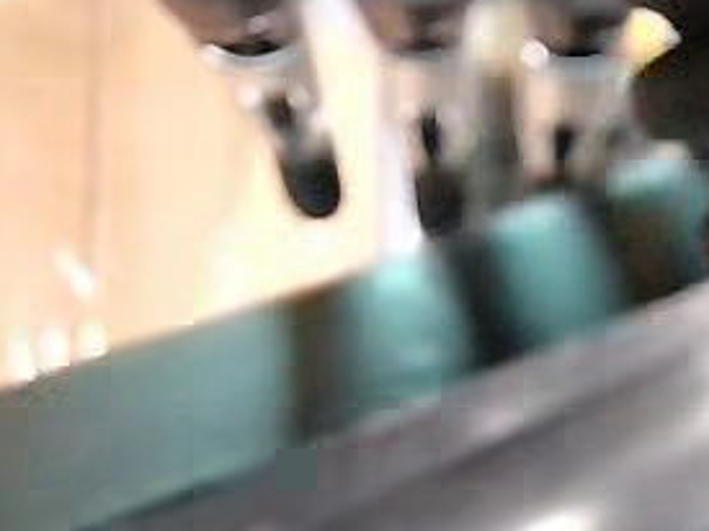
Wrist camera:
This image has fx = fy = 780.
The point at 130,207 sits 37.1 centimeters from the camera.
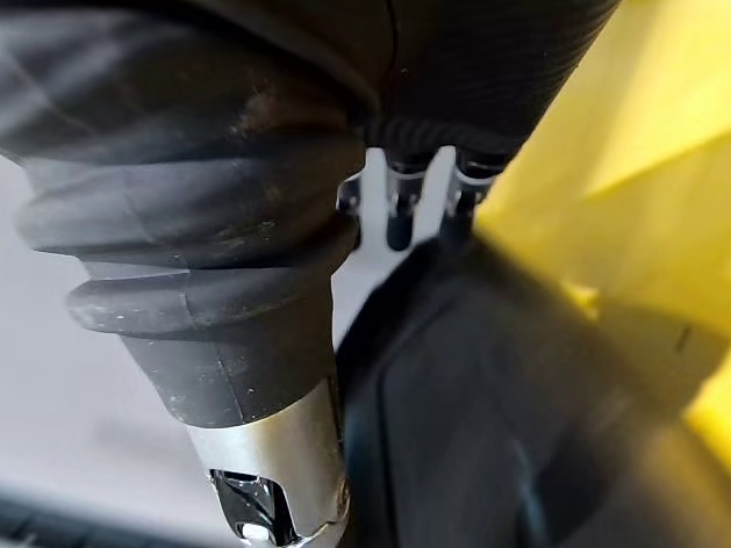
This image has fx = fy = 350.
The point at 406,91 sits 7.1 centimeters from the camera.
